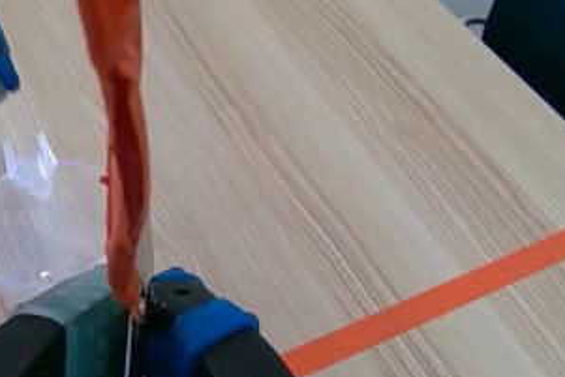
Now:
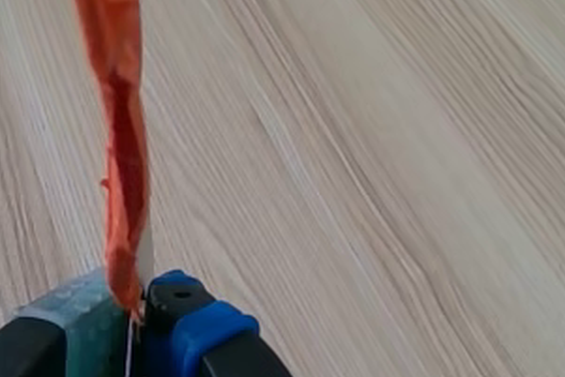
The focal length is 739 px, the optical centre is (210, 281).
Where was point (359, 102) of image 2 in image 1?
[202, 16]
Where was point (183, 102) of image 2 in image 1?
[75, 24]
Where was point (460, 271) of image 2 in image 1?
[266, 113]
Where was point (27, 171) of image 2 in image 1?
out of view
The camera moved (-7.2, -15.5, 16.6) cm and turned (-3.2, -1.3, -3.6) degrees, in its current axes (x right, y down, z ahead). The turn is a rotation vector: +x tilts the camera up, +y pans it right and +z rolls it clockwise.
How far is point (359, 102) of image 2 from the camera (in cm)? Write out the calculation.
Same point in image 1: (202, 16)
Lens distortion: small
Without the rotation = (202, 16) rotated by (3.2, 1.3, 3.6) degrees = (237, -31)
Disparity in y = -31 − 102 = -133 px
Pixels from centre = -31 − 281 = -312 px
Depth = (focal length × move down − pixels from centre × move ahead) ÷ disparity = (739 × (-15.5) − (-312) × 16.6) ÷ (-133) = (-11454.5 − (-5179.2)) ÷ (-133) = -6275.3 ÷ (-133) = 47.2 cm
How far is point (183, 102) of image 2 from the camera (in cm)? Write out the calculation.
Same point in image 1: (75, 24)
Lens distortion: small
Without the rotation = (75, 24) rotated by (3.2, 1.3, 3.6) degrees = (107, -30)
Disparity in y = -30 − 102 = -132 px
Pixels from centre = -30 − 281 = -311 px
Depth = (focal length × move down − pixels from centre × move ahead) ÷ disparity = (739 × (-15.5) − (-311) × 16.6) ÷ (-132) = (-11454.5 − (-5162.6)) ÷ (-132) = -6291.9 ÷ (-132) = 47.7 cm
